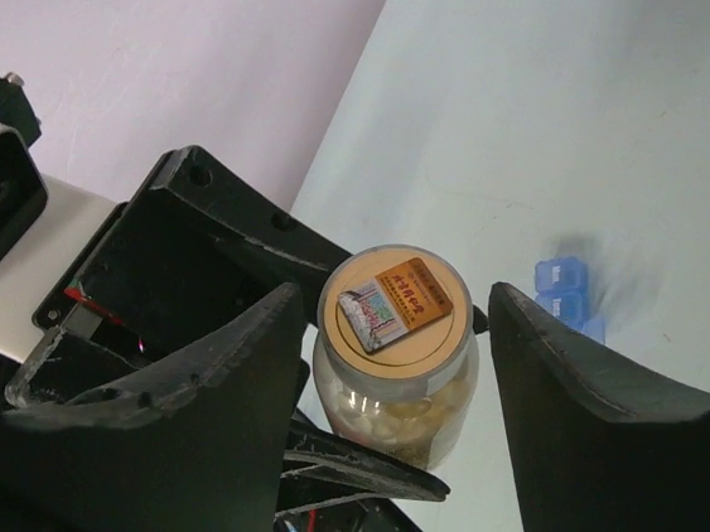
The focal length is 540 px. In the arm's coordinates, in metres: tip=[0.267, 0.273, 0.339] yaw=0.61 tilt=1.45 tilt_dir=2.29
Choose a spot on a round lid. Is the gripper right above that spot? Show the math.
Round lid: pixel (421, 354)
Going straight down, the gripper lands at: (396, 293)
Error right in the image ≈ 0.012 m
Error up in the image ≈ -0.021 m
Image right, in the arm's axes = (cos(yaw), sin(yaw)) = (cos(0.61), sin(0.61)) = (0.820, 0.573)
Image up, in the arm's axes = (-sin(yaw), cos(yaw)) = (-0.573, 0.820)
Move = error right * image right + error up * image up = 0.012 * (0.820, 0.573) + (-0.021) * (-0.573, 0.820) = (0.022, -0.010) m
New position = tip + move = (0.267, 0.273) + (0.022, -0.010) = (0.289, 0.263) m
Length of the move = sqrt(0.022^2 + (-0.010)^2) = 0.024 m
Lined up (within 0.02 m)? 0.024 >= 0.02, so no
